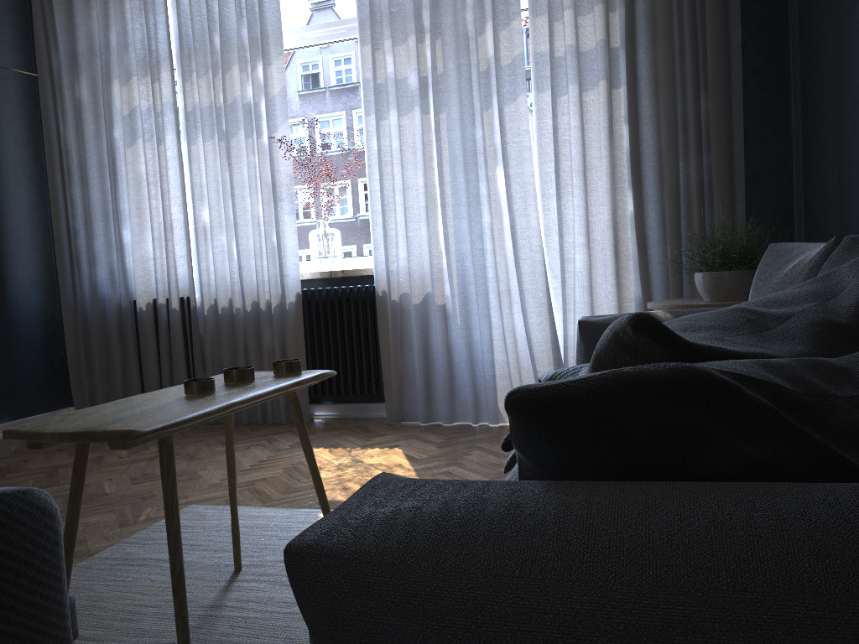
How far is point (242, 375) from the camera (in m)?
1.714
